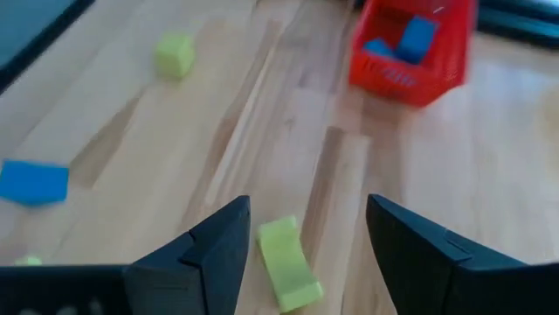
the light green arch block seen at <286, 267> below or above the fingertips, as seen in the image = Below.
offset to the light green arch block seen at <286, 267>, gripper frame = 0.4 inches left, then 3.8 inches down, then 3.0 inches forward.
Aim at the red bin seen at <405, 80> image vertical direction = Up.
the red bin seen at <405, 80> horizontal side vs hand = Right.
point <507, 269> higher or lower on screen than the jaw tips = Lower.
